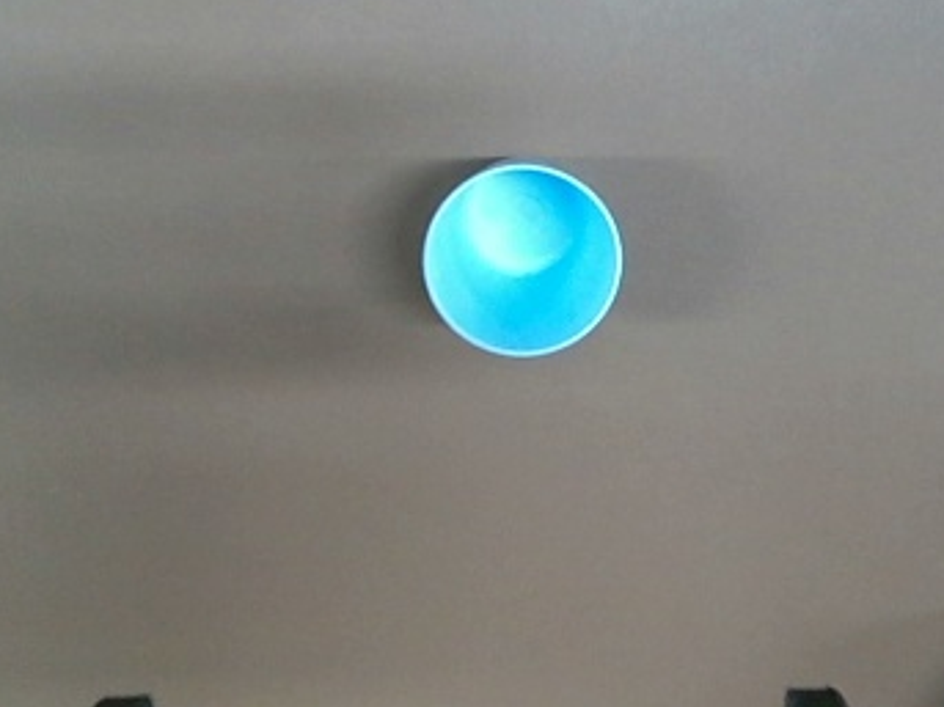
estimated depth of the cup near column 524, row 257 ... 47.8 centimetres
the cup near column 524, row 257 span across ... 8.2 centimetres
